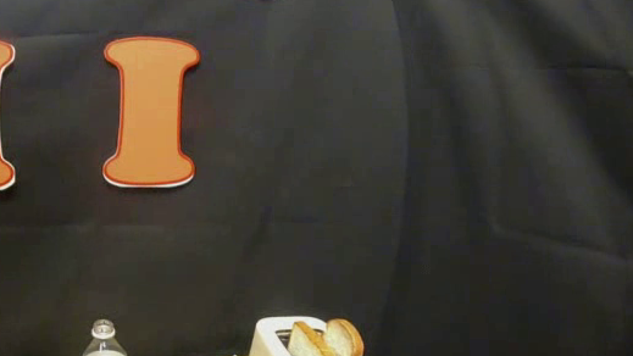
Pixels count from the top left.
### Check if the spot at (50, 221) is closer to camera than the spot at (239, 290). Yes or no?
yes

### how far apart the spot at (364, 245) and the spot at (50, 221)
The actual distance between the spot at (364, 245) and the spot at (50, 221) is close to 66.4 cm.

### From the camera's point of view, is the spot at (181, 300) or the spot at (364, 245) farther away?
In this photo, of the spot at (364, 245) and the spot at (181, 300), the more distant one is the spot at (364, 245).

### Estimate the real-world distance between the spot at (70, 18) and the spot at (195, 37).
A straight line from the spot at (70, 18) to the spot at (195, 37) would be 23.3 cm long.

